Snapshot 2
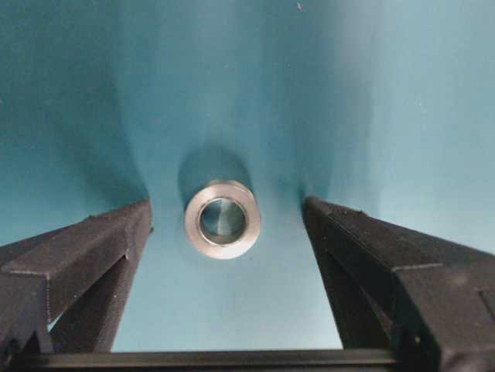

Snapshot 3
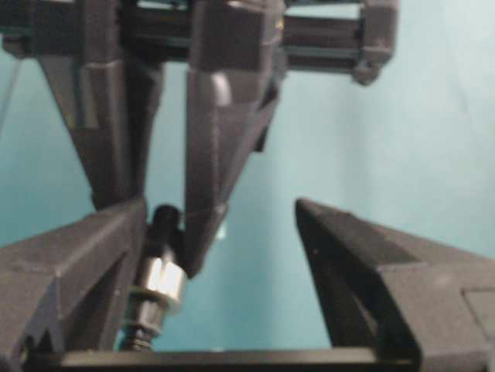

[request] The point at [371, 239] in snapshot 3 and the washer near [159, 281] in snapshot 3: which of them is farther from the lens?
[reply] The washer near [159, 281] in snapshot 3
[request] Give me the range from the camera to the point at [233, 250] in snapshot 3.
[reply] 231 mm
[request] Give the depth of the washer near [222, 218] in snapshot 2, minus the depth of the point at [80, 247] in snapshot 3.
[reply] 61 mm
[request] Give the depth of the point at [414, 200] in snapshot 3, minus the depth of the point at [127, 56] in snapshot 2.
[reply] 107 mm
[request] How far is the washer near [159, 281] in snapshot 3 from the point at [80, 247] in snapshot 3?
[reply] 45 mm
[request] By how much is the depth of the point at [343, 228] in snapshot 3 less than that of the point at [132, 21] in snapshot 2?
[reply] 36 mm
